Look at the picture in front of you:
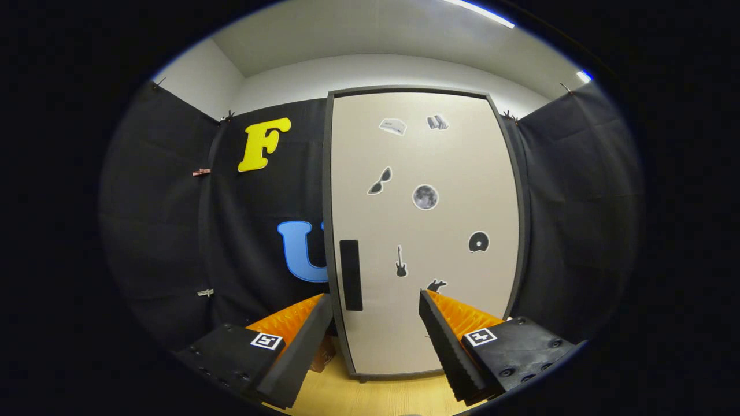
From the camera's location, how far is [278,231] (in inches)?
30.61

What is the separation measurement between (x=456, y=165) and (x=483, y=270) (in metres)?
0.235

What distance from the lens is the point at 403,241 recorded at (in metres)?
0.322

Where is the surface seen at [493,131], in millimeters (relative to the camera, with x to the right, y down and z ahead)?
(261, -210, 313)

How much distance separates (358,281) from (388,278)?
0.056m

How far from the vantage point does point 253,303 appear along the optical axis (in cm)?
71.0

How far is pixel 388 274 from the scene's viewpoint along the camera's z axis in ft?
1.063

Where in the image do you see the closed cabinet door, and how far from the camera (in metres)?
(425,230), 0.320 metres

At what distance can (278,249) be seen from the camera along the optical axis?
77.1cm

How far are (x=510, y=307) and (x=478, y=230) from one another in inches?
8.92

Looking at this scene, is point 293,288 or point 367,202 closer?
point 367,202

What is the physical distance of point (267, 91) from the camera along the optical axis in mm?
916

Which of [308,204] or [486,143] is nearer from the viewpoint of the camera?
[486,143]

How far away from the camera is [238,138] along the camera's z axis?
787 millimetres

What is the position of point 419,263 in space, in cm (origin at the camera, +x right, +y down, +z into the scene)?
(8.1, 9.7, 31.9)

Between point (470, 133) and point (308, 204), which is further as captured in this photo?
point (308, 204)

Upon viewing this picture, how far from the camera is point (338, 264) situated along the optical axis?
0.333 metres

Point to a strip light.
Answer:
(478, 12)

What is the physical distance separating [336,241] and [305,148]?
0.687 meters
